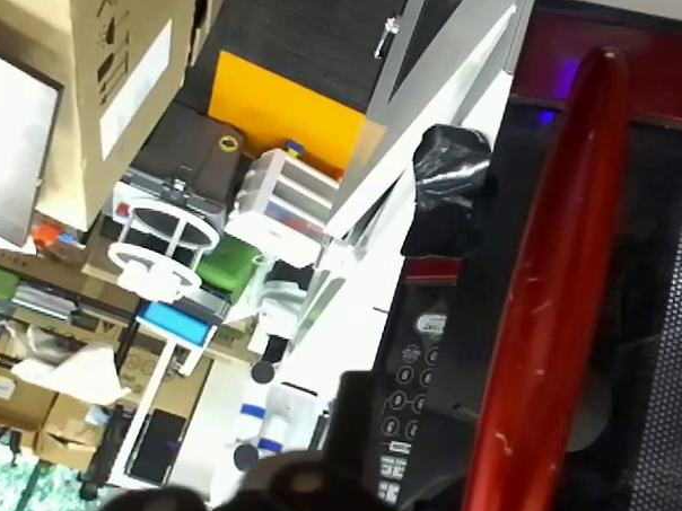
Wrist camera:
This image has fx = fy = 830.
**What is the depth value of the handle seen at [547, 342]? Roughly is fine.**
0.23 m

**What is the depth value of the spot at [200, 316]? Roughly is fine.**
3.10 m

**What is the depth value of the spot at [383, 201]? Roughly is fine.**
0.75 m

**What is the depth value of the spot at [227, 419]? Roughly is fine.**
3.87 m

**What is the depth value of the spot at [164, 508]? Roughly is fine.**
0.11 m

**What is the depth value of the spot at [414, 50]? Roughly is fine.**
0.77 m

